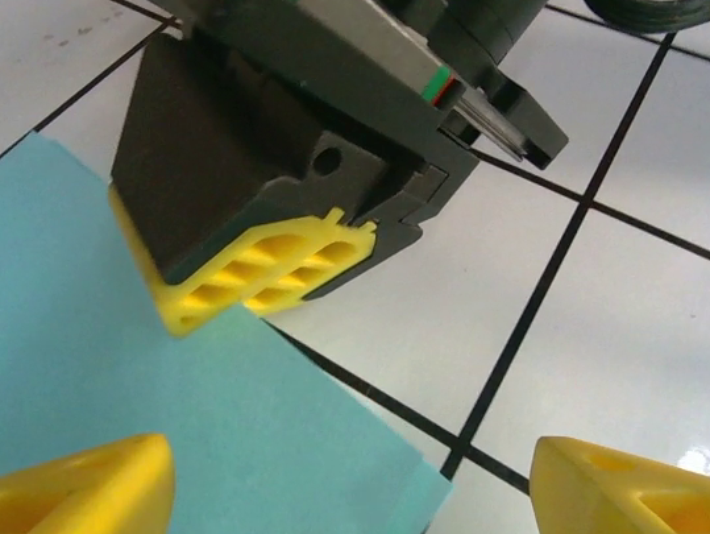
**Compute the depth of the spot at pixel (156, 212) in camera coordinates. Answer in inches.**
4.2 inches, roughly.

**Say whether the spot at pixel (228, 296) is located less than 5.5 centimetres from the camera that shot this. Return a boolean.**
False

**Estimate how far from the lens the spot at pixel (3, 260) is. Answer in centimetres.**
The camera is 17.7 centimetres from the spot at pixel (3, 260).

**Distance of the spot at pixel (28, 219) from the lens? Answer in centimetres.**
18.5 centimetres from the camera.

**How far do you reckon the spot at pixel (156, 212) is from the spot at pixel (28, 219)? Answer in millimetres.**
Roughly 111 millimetres.

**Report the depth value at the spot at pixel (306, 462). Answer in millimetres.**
Approximately 143 millimetres.

